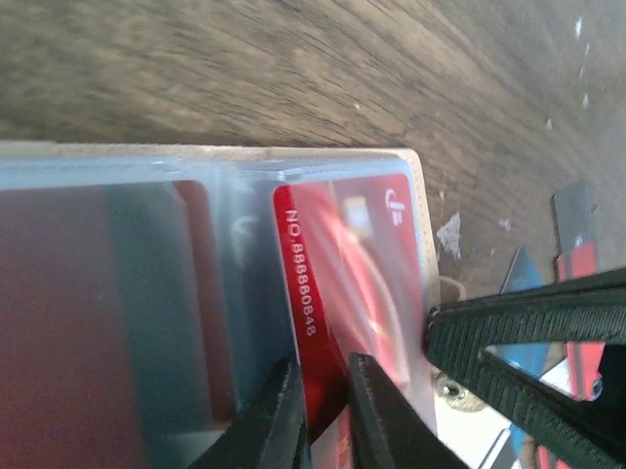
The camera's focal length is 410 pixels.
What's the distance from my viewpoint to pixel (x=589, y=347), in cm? 22.5 centimetres.
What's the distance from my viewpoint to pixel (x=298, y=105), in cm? 10.6 centimetres.
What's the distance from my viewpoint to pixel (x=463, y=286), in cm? 15.0 centimetres.
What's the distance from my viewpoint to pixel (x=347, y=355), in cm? 10.4 centimetres.
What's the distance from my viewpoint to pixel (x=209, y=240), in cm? 8.7 centimetres.
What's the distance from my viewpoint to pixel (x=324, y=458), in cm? 9.3 centimetres.
